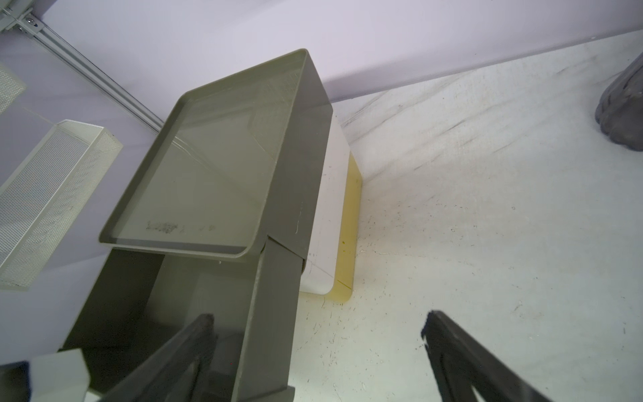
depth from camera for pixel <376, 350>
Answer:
270 millimetres.
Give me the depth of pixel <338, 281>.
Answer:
264 millimetres.
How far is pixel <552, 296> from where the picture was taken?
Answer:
230 millimetres.
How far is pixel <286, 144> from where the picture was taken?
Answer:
174 millimetres.
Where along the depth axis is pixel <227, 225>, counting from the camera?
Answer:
166 millimetres.
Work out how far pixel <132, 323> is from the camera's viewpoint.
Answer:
241 millimetres.
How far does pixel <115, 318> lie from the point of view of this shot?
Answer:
228 millimetres.
